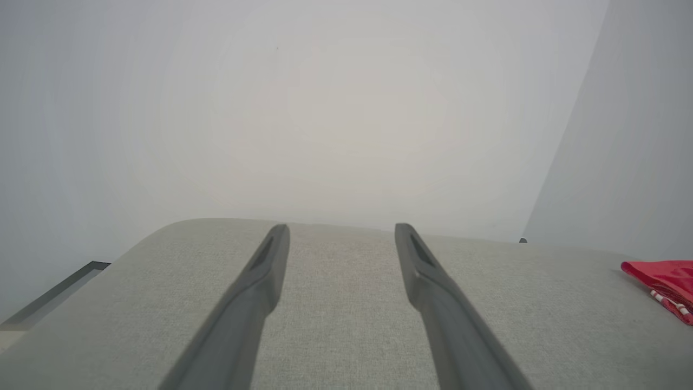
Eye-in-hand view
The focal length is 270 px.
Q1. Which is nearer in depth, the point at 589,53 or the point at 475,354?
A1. The point at 475,354

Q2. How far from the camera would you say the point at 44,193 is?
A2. 0.701 m

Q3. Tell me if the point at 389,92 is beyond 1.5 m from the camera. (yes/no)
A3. No

